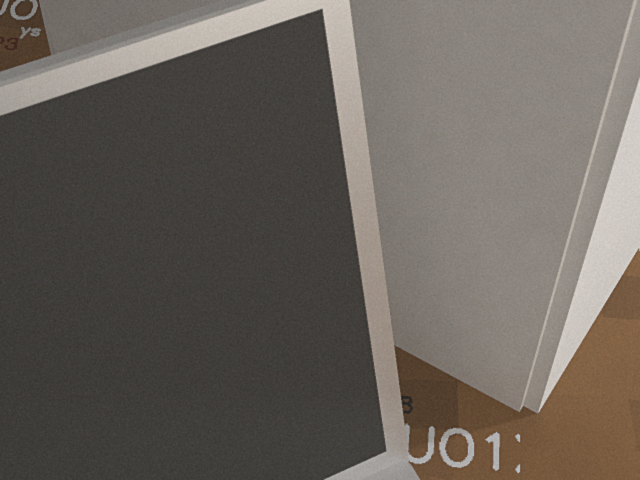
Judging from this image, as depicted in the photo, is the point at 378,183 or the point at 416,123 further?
the point at 378,183

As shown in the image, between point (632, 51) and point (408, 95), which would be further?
point (408, 95)

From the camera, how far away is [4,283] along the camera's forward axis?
0.362 meters

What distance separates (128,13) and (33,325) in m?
0.146

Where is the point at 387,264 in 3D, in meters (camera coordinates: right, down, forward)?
(0.027, 0.010, 0.485)

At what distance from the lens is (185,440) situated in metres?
0.423

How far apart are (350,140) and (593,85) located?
79mm

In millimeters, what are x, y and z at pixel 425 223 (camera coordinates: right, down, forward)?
(39, -6, 452)

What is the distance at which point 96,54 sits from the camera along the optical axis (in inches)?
13.38

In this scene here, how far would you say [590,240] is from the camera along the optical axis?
16.25 inches

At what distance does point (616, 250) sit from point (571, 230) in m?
0.084

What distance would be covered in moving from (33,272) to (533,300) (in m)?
0.183

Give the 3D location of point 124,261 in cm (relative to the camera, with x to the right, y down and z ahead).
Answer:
(-6.0, 0.7, 37.6)

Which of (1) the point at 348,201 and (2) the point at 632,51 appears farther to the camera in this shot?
(1) the point at 348,201

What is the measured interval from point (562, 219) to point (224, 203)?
0.371 ft

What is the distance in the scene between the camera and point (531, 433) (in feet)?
1.640

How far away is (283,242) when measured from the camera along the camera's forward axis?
40.0cm

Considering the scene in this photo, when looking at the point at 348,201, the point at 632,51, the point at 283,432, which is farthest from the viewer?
the point at 283,432

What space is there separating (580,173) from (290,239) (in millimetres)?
95

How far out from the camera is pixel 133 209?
36.9 centimetres

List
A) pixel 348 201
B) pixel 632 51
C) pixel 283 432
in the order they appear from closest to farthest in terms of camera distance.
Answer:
pixel 632 51, pixel 348 201, pixel 283 432

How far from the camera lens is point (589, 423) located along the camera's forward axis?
1.650 ft

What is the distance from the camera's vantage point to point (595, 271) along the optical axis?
0.461 m
